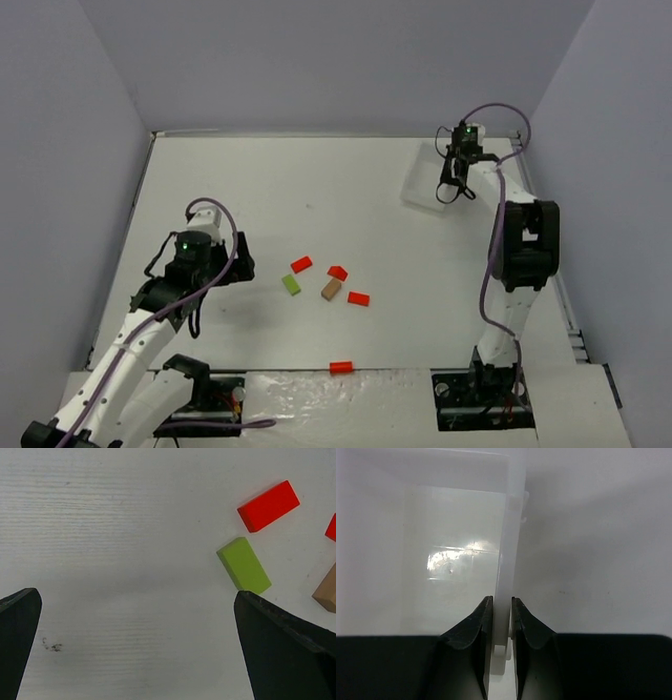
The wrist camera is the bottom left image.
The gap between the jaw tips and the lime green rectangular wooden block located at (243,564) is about 6.2 inches.
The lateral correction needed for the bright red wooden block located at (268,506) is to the right.
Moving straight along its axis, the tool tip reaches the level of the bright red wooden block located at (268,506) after 5.3 inches.
